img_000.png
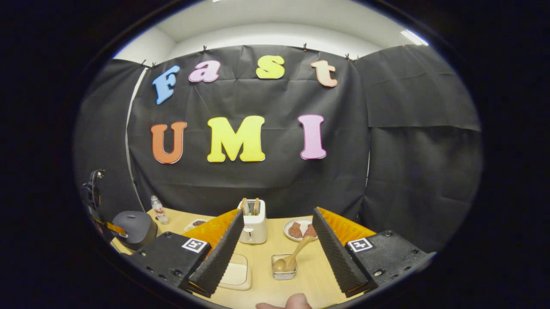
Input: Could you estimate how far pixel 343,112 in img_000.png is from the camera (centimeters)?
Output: Approximately 88 cm
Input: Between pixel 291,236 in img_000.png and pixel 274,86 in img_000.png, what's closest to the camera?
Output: Pixel 291,236 in img_000.png
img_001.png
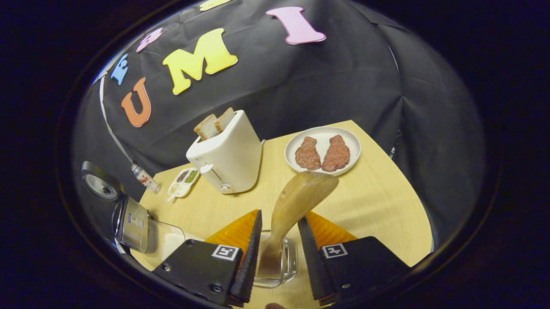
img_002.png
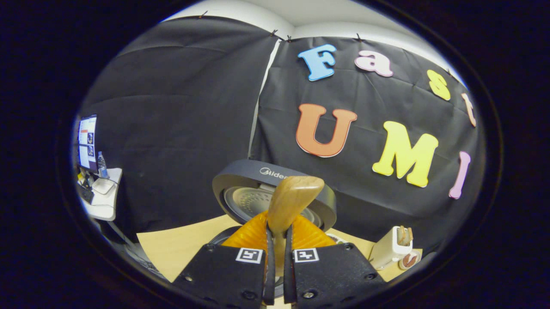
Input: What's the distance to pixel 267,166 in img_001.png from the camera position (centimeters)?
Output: Approximately 39 cm
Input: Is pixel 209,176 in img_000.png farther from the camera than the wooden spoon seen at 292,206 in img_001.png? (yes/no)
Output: Yes
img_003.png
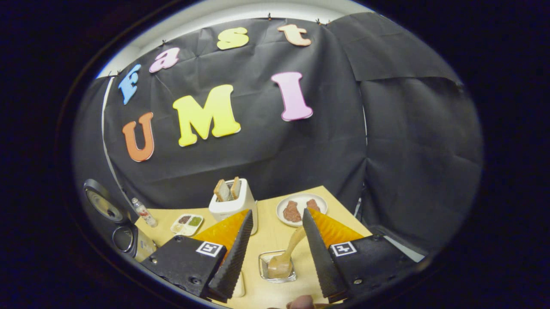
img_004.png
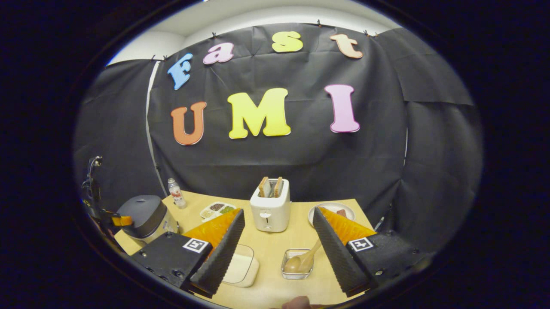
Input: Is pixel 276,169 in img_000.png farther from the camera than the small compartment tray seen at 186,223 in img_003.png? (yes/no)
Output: Yes
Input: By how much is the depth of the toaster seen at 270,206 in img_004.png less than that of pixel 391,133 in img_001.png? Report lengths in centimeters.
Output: 17 cm
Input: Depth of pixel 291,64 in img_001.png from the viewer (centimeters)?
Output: Approximately 44 cm
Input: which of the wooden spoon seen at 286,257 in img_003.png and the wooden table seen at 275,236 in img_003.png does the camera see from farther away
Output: The wooden table
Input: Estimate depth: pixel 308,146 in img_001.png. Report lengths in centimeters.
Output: Approximately 38 cm
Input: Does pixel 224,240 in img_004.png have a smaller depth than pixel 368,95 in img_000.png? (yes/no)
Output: Yes
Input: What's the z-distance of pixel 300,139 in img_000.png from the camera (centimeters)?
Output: Approximately 87 cm
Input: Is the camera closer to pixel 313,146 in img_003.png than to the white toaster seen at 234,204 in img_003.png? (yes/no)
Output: No
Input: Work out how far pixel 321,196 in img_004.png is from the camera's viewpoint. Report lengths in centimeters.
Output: Approximately 81 cm
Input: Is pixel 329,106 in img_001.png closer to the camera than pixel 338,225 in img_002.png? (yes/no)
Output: Yes
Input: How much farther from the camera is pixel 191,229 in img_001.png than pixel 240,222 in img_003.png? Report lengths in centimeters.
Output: 16 cm
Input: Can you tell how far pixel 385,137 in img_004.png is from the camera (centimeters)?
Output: Approximately 65 cm
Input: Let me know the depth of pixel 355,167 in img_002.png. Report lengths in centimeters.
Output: Approximately 62 cm
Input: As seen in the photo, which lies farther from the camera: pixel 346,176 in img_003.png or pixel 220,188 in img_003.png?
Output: Pixel 346,176 in img_003.png
